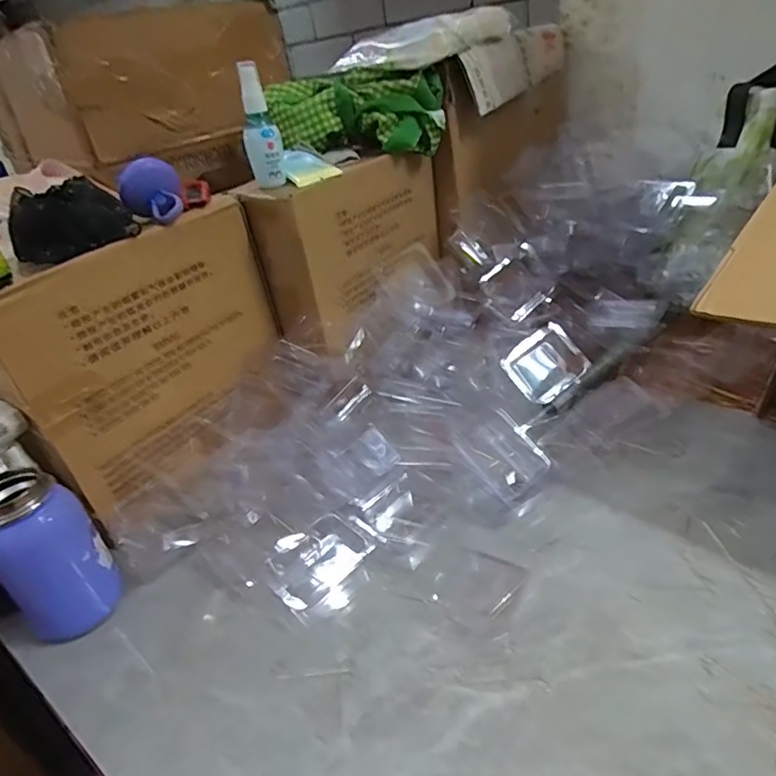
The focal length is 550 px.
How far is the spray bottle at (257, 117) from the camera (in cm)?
58.6
